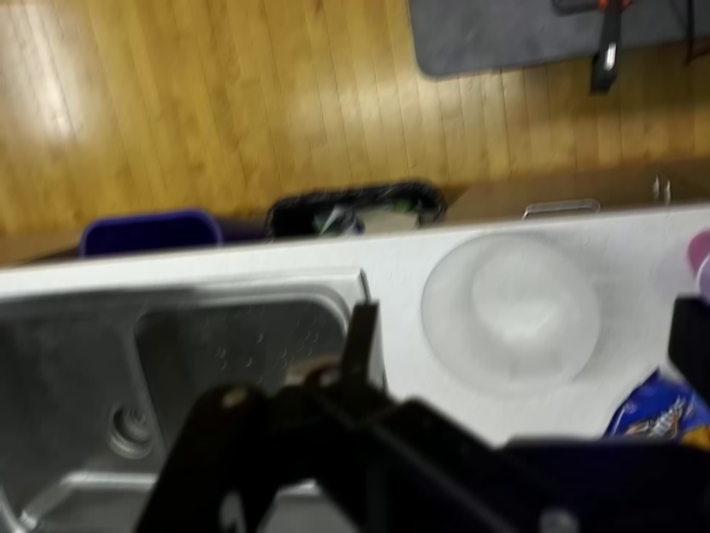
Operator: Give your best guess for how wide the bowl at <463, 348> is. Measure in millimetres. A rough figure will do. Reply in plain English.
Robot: Edge to edge, the bowl at <463, 348> spans 214mm.
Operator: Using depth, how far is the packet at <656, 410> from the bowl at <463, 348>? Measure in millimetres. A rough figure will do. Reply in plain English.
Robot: Between the packet at <656, 410> and the bowl at <463, 348>, the distance is 246mm.
